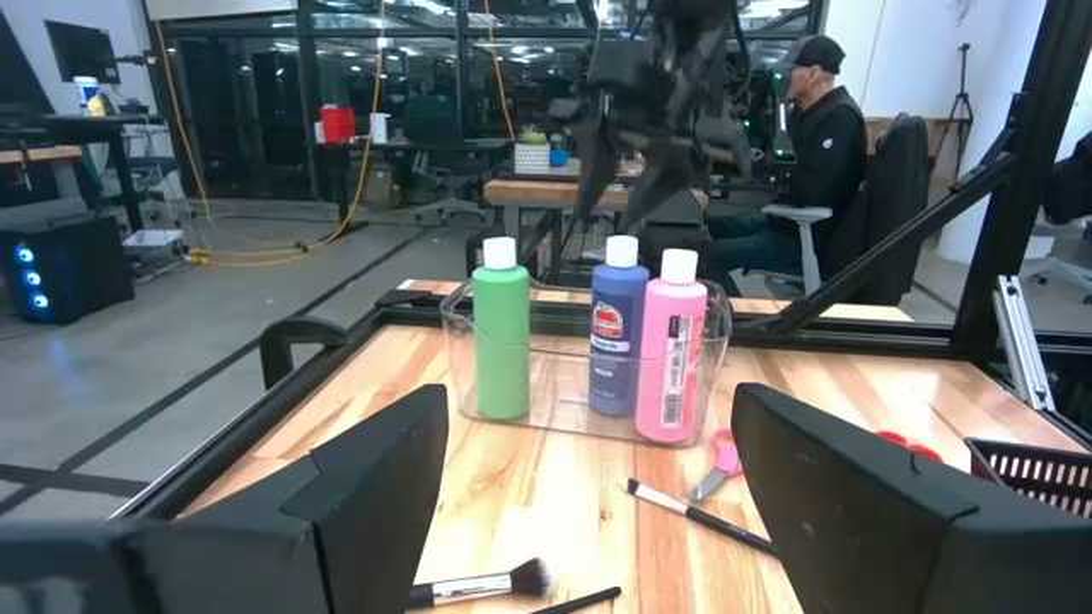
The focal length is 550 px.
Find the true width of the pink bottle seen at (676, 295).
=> I'd estimate 0.046 metres.
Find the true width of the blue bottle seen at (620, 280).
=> I'd estimate 0.041 metres.
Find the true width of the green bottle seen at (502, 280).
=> I'd estimate 0.048 metres.
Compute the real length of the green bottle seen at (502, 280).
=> My estimate is 0.166 metres.
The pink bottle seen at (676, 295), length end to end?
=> Approximately 0.167 metres.
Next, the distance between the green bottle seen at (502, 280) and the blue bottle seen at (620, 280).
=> I get 0.097 metres.
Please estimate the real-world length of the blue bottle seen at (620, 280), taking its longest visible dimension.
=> Around 0.154 metres, longest side.
